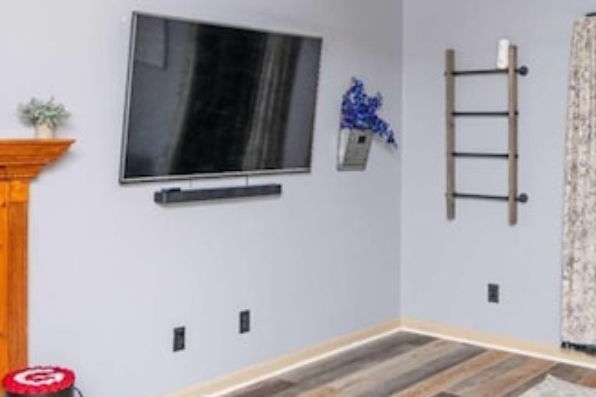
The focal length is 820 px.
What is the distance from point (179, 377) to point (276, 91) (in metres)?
1.69

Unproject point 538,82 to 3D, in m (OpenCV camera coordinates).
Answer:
(1.56, -0.75, 5.26)

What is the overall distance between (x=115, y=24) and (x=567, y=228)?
298cm

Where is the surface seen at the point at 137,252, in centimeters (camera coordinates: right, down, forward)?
(-80, 26, 420)

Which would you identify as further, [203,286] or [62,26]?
[203,286]

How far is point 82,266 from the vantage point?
13.0ft

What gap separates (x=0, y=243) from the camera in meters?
3.57

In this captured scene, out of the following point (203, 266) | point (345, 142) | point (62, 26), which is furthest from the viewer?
point (345, 142)

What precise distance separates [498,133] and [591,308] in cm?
125

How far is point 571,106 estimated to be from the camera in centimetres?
503

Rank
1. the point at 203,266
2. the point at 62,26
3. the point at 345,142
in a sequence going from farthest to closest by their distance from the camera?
the point at 345,142 > the point at 203,266 > the point at 62,26

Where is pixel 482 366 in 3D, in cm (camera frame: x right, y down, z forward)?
(113, 103, 515)

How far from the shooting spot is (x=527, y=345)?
544 cm

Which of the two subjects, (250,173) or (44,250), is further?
(250,173)

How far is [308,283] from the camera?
5234mm

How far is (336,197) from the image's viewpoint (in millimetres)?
5408

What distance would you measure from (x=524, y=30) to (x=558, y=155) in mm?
856

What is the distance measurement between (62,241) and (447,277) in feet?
9.48

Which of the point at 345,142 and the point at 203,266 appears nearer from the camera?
the point at 203,266

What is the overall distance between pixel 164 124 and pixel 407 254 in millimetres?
2435

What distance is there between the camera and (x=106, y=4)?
3.94m

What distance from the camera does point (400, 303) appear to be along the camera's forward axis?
6041 mm

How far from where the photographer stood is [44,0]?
12.1 ft
